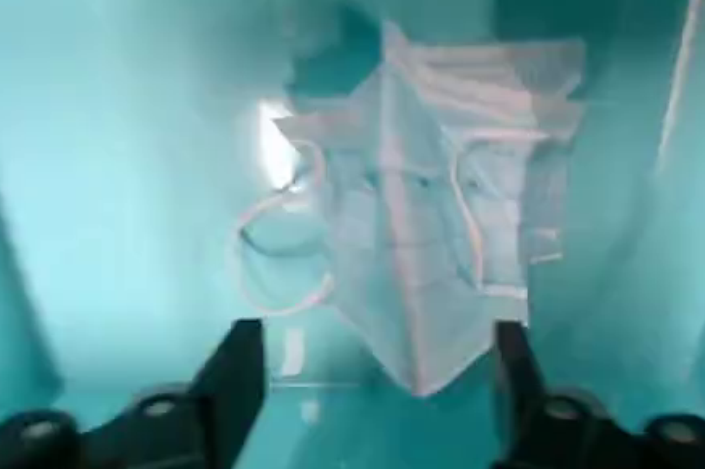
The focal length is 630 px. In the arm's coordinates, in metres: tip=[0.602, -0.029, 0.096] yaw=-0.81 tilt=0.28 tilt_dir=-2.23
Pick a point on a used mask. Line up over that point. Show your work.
Used mask: pixel (429, 232)
Spot straight below the gripper: (384, 228)
Offset right in the picture: about 0.016 m
Offset up in the picture: about -0.004 m
Picture right, in the arm's axes = (cos(yaw), sin(yaw)) = (cos(-0.81), sin(-0.81)) = (0.689, -0.724)
Picture up, in the arm's axes = (-sin(yaw), cos(yaw)) = (0.724, 0.689)
Move = offset right * picture right + offset up * picture up = 0.016 * (0.689, -0.724) + (-0.004) * (0.724, 0.689) = (0.008, -0.014) m
Target = tip + move = (0.602, -0.029) + (0.008, -0.014) = (0.610, -0.043) m
Distance to move = sqrt(0.008^2 + (-0.014)^2) = 0.016 m
Lined up before the move (within 0.02 m)? 0.016 < 0.02, so yes
